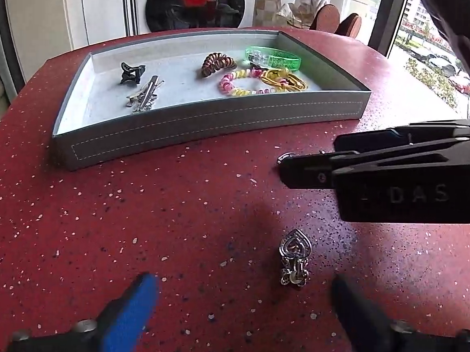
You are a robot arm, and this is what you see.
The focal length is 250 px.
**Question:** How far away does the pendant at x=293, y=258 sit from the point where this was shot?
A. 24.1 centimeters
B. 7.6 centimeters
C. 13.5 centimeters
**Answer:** C.

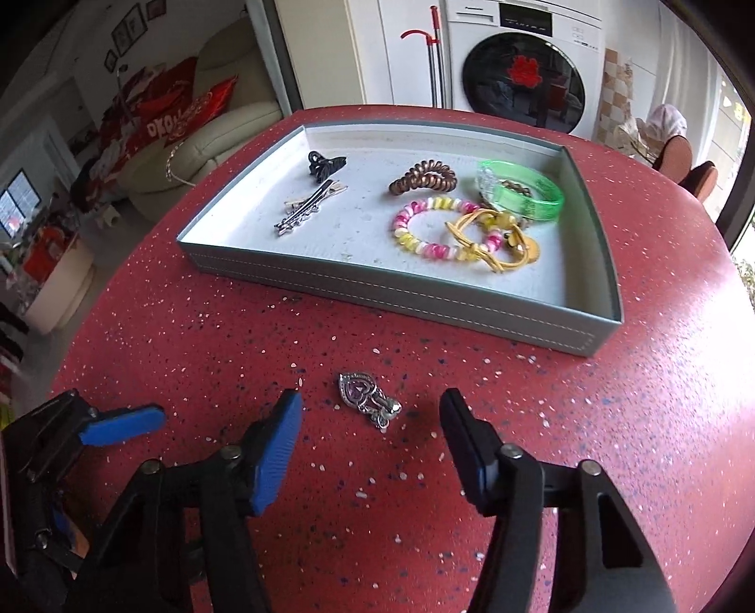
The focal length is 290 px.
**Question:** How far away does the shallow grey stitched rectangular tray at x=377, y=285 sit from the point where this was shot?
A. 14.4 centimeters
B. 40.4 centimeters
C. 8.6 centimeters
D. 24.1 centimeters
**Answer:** A.

